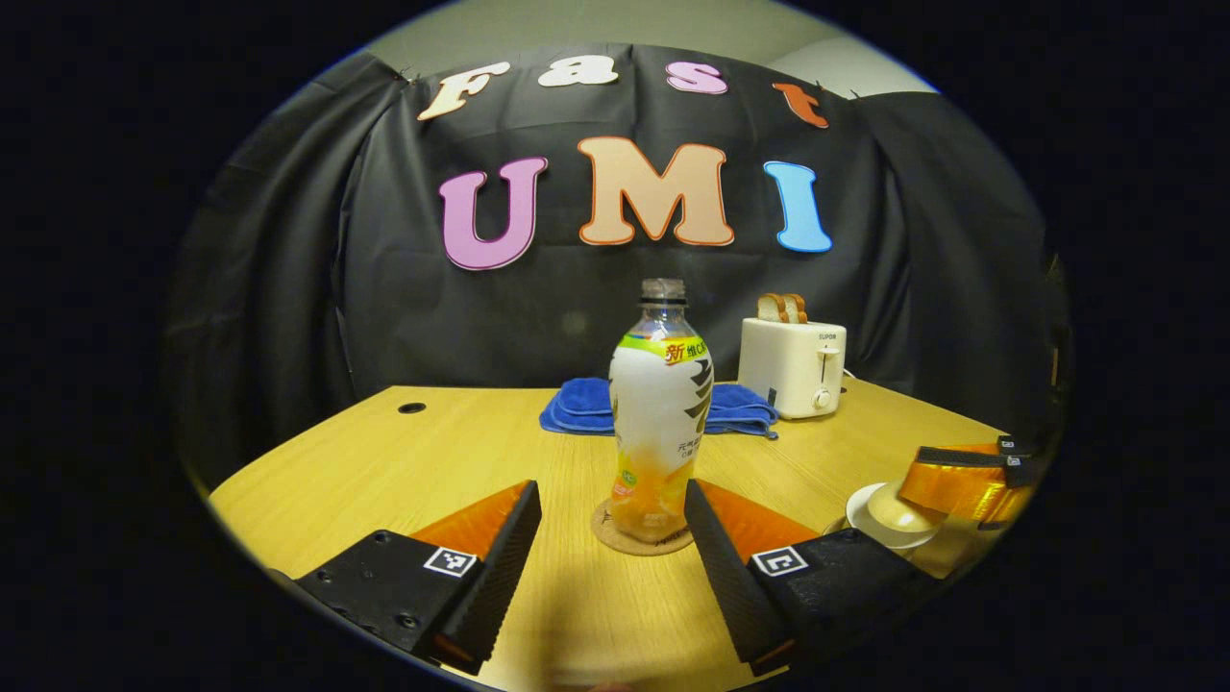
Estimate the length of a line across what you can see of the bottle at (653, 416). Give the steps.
Real span ≈ 5.1 cm
Edge pixels: (612, 412), (705, 422)
Span in the image = √((705 - 612)² + (422 - 412)²) = 94 px
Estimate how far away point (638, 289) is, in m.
0.643
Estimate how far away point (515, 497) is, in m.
0.126
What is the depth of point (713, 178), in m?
0.591
